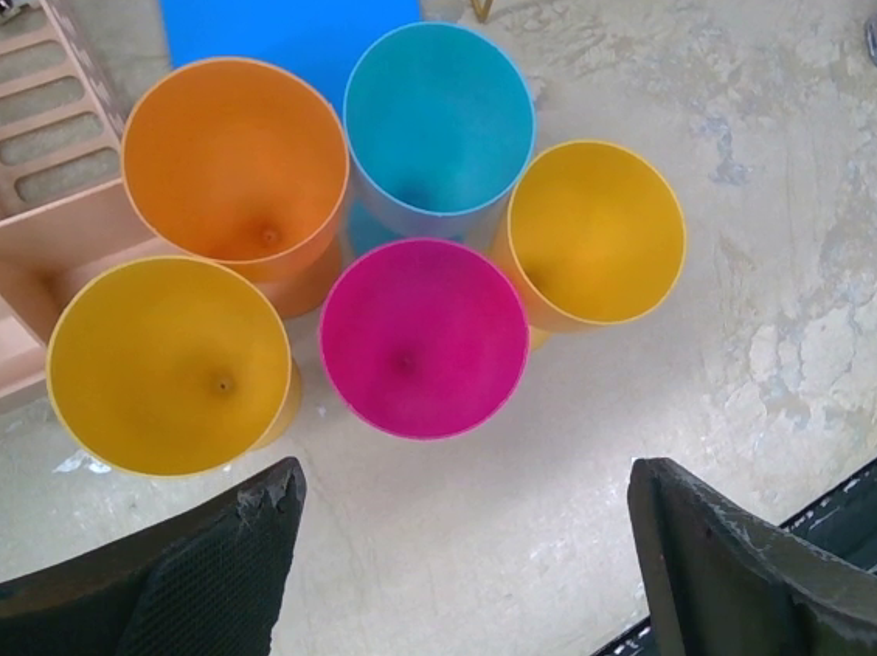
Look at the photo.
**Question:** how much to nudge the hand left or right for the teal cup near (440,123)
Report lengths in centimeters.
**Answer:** left: 3.1 cm

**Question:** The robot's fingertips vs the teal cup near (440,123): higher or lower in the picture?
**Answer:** lower

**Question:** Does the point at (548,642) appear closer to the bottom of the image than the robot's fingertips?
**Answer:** yes

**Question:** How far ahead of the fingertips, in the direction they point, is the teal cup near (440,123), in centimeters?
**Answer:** around 23.9 cm

